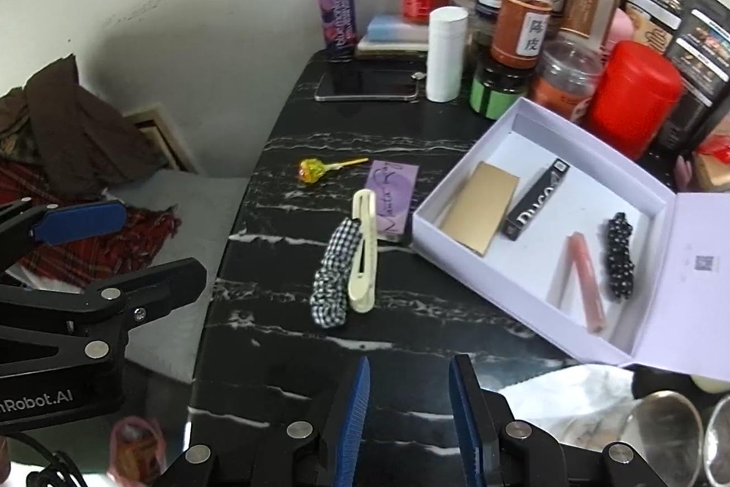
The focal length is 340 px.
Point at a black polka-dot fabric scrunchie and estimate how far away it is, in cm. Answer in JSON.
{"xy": [330, 280], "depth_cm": 28.4}
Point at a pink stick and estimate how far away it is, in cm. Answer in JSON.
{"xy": [578, 250], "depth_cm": 30.1}
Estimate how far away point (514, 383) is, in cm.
27.9
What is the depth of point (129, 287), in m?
0.087
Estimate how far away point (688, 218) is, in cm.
26.9
